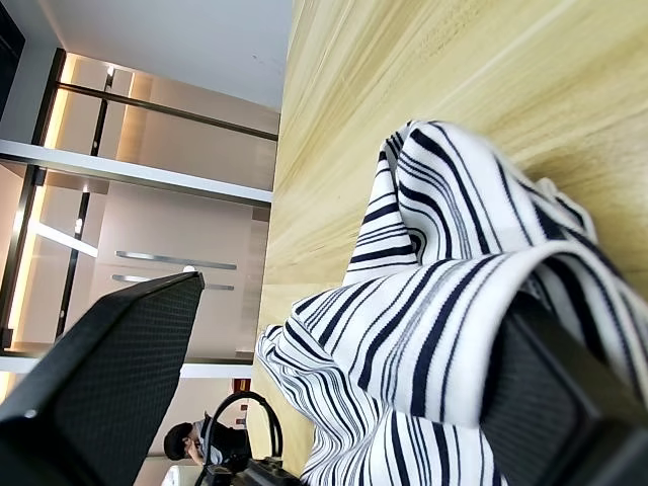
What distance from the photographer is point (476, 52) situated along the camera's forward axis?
13.7 centimetres

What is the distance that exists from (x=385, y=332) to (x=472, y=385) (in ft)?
0.081

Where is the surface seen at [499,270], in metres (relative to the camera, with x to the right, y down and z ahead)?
(0.039, 0.002, 0.069)

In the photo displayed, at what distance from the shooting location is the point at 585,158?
3.47 inches

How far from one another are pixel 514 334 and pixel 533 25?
116 mm

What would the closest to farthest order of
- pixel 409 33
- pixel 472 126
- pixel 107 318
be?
1. pixel 107 318
2. pixel 472 126
3. pixel 409 33

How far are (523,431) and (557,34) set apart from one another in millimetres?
121

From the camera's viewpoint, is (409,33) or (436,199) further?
(409,33)

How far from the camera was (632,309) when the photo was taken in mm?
67

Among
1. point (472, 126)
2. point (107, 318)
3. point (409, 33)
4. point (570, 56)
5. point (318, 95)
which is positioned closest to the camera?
point (107, 318)

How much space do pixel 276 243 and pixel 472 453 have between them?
53.4 centimetres

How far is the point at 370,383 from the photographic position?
0.289ft

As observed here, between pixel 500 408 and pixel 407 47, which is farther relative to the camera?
pixel 407 47

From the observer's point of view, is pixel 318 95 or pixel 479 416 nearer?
pixel 479 416

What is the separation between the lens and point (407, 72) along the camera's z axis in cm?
19.8

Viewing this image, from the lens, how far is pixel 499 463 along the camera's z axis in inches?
2.60

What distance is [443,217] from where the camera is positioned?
10.6 centimetres

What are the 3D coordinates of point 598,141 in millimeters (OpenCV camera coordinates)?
(77, -33, 85)

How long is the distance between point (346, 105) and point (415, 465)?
301mm

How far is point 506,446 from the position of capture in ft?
0.208

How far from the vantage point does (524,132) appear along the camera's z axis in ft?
0.357

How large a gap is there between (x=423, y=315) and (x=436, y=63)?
154mm

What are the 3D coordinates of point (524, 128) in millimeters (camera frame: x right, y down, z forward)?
(71, -47, 109)
